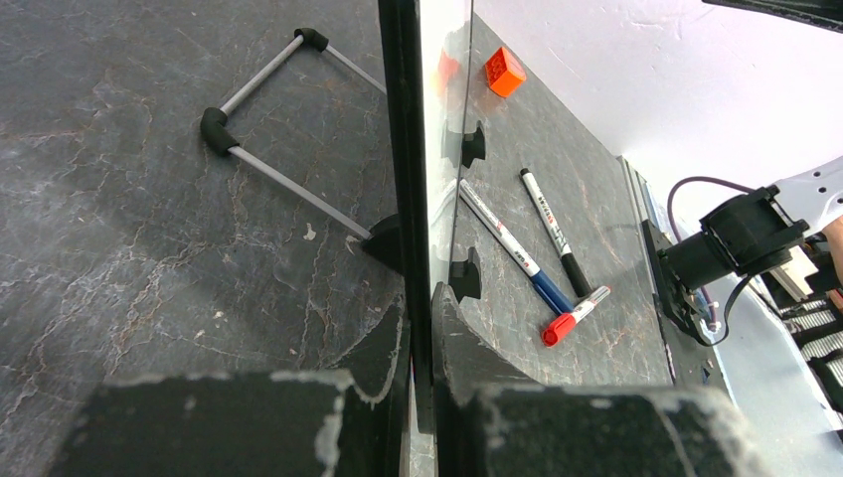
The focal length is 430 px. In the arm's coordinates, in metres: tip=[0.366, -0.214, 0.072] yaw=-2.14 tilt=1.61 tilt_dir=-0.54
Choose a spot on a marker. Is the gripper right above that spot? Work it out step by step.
Marker: pixel (575, 273)
Spot straight below the gripper: (337, 364)
Gap right in the image ≈ 0.212 m
Gap up in the image ≈ 0.147 m
Image right, in the arm's axes = (cos(yaw), sin(yaw)) = (cos(-2.14), sin(-2.14)) = (-0.539, -0.842)
Image up, in the arm's axes = (-sin(yaw), cos(yaw)) = (0.842, -0.539)
Move = gap right · image right + gap up · image up = 0.212 · (-0.539, -0.842) + 0.147 · (0.842, -0.539) = (0.010, -0.258) m
New position = tip + move = (0.366, -0.214) + (0.010, -0.258) = (0.376, -0.472) m
Length of the move = √(0.010² + (-0.258)²) = 0.258 m
Lined up (within 0.02 m)? 0.258 ≥ 0.02, so no
